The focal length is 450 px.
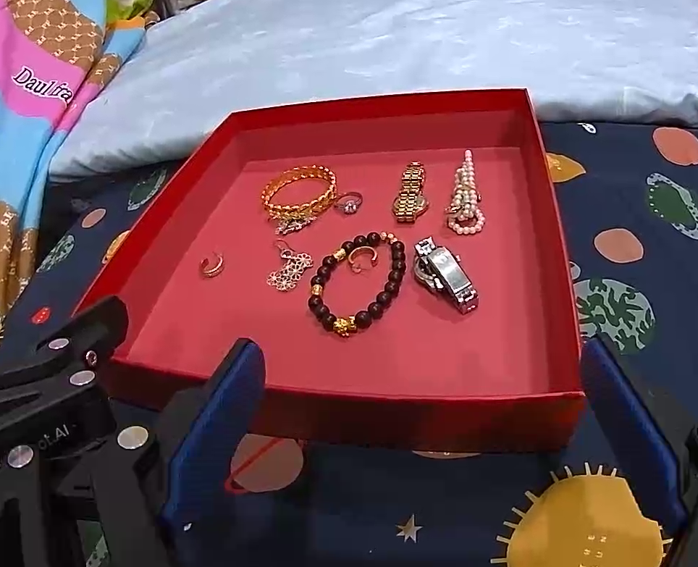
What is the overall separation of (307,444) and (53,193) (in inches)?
17.44

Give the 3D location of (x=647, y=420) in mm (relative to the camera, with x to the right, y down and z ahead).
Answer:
(56, 29, 71)

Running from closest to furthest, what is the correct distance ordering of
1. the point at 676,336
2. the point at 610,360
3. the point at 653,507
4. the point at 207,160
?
the point at 653,507 → the point at 610,360 → the point at 676,336 → the point at 207,160

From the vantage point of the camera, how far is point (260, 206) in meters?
0.329

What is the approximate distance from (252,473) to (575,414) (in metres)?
0.139

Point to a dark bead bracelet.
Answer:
(358,282)

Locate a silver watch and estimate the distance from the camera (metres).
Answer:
(444, 273), 0.220 metres

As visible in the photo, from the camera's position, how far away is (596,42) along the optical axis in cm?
37.6

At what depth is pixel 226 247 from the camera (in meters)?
0.305

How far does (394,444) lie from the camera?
177 mm

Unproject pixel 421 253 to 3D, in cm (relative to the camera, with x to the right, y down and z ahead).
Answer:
(3.8, -1.6, 23.7)

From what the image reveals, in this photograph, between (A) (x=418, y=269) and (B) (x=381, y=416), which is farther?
(A) (x=418, y=269)

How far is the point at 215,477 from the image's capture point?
0.286 ft

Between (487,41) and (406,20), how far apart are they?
0.451 ft

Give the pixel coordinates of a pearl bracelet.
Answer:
(466,194)

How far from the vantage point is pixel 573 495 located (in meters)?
0.146

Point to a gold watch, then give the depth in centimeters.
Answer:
(411, 190), 28.8 centimeters

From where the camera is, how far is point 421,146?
13.03 inches

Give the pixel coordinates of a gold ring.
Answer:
(211,265)

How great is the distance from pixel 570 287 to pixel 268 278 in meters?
0.177

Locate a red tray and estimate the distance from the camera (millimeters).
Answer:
[556, 245], 184 millimeters

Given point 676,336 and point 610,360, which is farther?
point 676,336

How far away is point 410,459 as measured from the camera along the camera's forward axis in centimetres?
17.8
